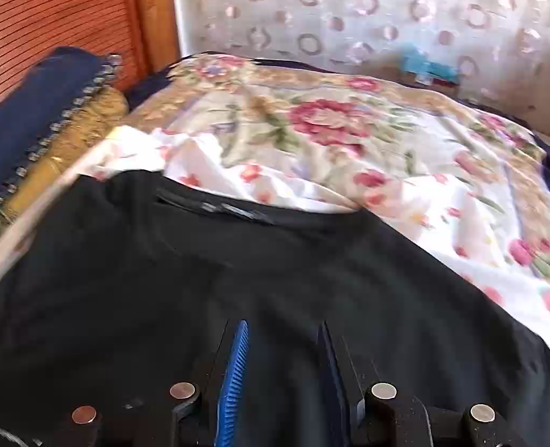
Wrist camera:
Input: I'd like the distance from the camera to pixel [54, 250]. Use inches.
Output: Somewhere near 9.3 inches.
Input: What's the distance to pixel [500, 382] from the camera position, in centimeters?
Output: Estimated at 15.3 centimeters.
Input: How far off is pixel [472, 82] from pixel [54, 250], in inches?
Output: I get 76.5 inches.
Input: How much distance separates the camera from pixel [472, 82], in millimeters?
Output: Pixel [472, 82] sits about 1463 millimeters away.
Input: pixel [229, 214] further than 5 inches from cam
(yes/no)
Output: Yes
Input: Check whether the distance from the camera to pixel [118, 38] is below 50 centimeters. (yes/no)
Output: No
